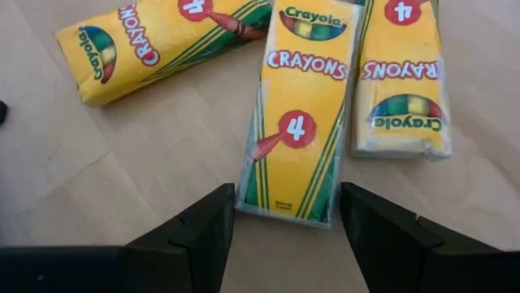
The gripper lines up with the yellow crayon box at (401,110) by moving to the right.
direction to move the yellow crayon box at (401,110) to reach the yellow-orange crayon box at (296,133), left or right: left
